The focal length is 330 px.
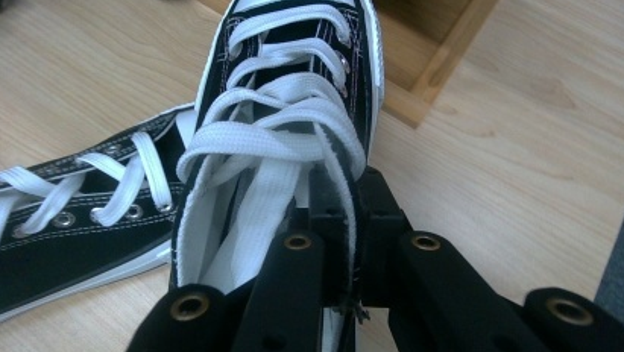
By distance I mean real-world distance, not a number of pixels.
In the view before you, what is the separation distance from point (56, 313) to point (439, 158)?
0.28 meters

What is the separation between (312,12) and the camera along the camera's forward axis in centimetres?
14.4

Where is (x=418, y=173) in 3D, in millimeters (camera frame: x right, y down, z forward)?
(79, -2, 247)

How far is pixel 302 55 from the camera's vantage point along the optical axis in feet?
0.46

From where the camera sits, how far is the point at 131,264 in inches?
7.51

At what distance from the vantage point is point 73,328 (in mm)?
206

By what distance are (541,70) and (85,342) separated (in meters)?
0.40

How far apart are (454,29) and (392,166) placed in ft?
0.45

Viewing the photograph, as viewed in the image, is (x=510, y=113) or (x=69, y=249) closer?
(x=69, y=249)

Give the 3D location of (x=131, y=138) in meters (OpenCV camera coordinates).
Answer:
(-0.105, -0.022, 0.190)

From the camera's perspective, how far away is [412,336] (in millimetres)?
69

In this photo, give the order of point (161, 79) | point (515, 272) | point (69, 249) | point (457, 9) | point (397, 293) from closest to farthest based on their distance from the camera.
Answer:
point (397, 293) → point (69, 249) → point (515, 272) → point (161, 79) → point (457, 9)

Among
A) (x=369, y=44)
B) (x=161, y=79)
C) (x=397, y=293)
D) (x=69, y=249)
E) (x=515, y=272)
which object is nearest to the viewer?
(x=397, y=293)

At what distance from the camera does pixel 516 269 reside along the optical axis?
8.97 inches

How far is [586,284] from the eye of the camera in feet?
0.74

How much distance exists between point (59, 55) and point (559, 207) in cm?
41.0

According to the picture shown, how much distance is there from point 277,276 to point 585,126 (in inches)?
12.13

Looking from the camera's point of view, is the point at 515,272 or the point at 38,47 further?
the point at 38,47

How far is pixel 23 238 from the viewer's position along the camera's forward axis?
6.39 inches

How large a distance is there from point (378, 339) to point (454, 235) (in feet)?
0.29

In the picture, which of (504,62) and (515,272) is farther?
(504,62)

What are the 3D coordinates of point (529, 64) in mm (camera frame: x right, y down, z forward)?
(185, -95, 281)

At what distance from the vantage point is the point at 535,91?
10.75 inches
